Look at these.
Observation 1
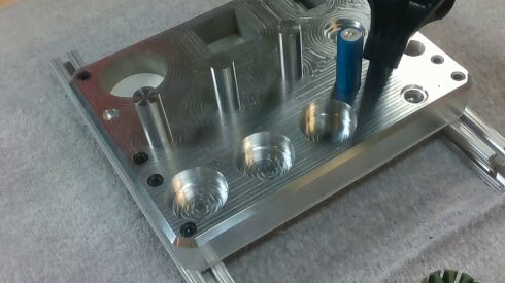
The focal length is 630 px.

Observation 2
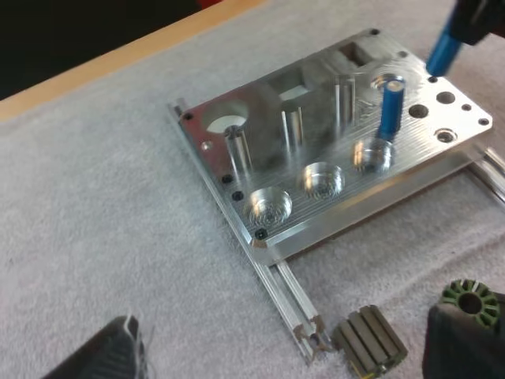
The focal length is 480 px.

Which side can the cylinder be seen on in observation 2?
right
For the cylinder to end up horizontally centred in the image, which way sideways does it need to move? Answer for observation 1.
left
